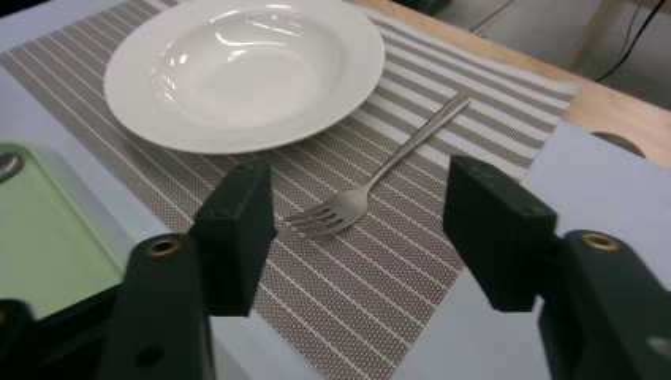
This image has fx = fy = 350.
3D dist the point at (461, 48) to the point at (320, 116) ... 20.9 cm
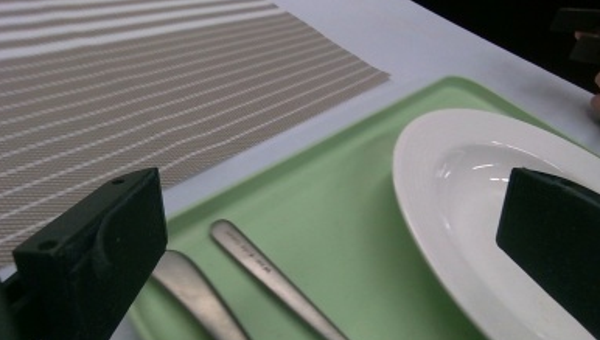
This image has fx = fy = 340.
3D dist the point at (89, 79) to the point at (156, 151) ... 8.2 cm
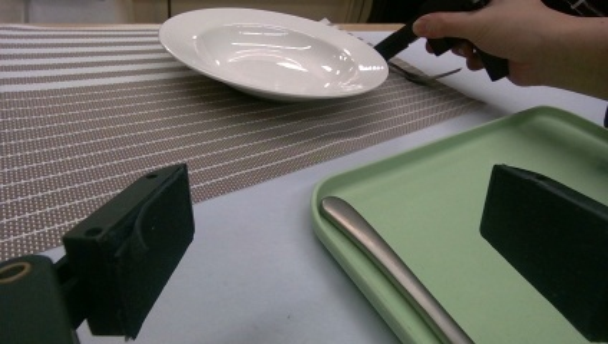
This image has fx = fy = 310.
3D dist the point at (152, 188) to the point at (134, 265) ... 1.9 cm
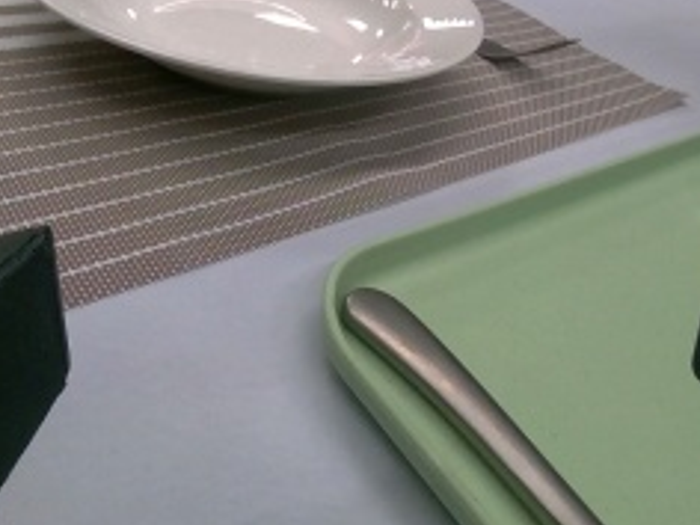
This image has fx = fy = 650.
3D dist the point at (321, 336) to the point at (689, 419) ... 10.5 cm
